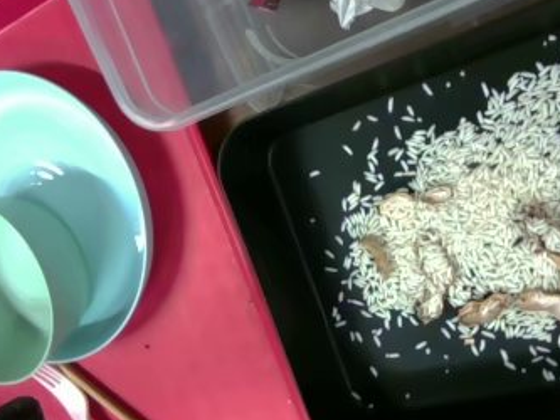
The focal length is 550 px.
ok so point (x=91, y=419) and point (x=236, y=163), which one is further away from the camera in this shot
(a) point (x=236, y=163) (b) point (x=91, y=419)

(b)

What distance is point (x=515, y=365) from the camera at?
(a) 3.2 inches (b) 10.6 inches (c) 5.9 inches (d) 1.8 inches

(b)

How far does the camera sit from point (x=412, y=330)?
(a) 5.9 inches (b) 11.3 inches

(b)

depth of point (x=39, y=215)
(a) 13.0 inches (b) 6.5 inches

(a)

